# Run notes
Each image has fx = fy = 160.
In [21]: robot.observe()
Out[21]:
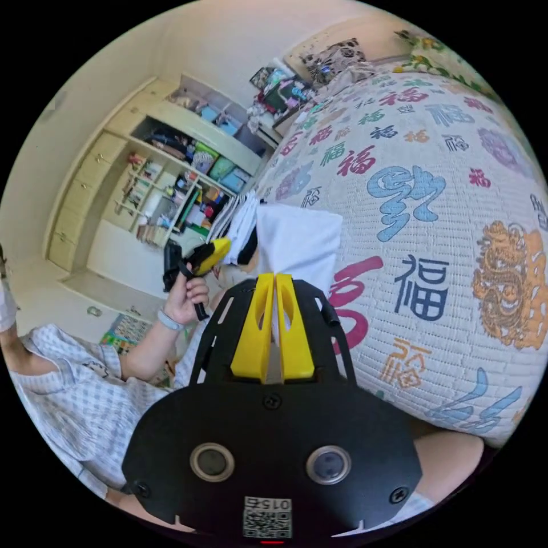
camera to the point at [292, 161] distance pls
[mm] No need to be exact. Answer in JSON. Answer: {"estimate_mm": 640}
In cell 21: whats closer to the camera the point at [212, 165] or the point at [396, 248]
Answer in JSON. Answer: {"estimate": "point at [396, 248]"}
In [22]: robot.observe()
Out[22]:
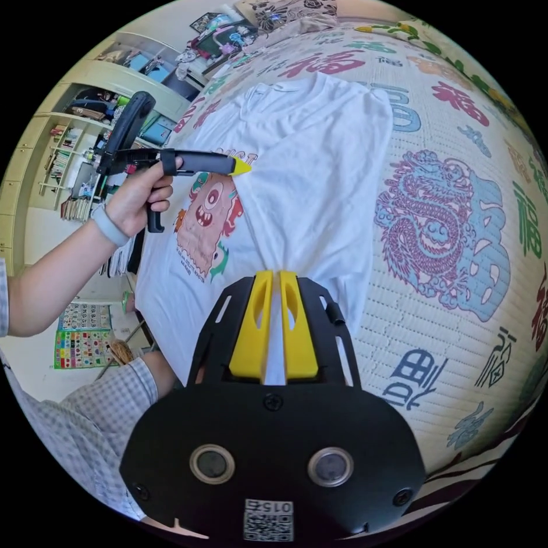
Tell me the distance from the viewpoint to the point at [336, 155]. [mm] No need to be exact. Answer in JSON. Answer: {"estimate_mm": 159}
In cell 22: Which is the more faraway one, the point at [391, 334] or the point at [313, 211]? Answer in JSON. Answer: {"estimate": "point at [313, 211]"}
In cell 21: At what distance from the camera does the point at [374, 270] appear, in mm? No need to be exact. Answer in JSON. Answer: {"estimate_mm": 232}
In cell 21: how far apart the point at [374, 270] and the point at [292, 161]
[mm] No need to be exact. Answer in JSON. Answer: {"estimate_mm": 678}
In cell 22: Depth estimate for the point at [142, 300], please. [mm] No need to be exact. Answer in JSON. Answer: {"estimate_mm": 460}
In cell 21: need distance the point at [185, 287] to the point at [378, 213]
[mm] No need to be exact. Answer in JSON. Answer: {"estimate_mm": 421}
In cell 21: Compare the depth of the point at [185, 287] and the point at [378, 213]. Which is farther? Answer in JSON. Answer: {"estimate": "point at [185, 287]"}
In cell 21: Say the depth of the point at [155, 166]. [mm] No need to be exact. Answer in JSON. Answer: {"estimate_mm": 1815}
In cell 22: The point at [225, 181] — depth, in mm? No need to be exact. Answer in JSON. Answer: {"estimate_mm": 248}
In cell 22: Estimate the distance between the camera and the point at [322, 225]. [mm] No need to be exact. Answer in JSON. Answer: {"estimate_mm": 165}
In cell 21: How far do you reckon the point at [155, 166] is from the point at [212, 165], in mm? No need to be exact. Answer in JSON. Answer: {"estimate_mm": 1030}
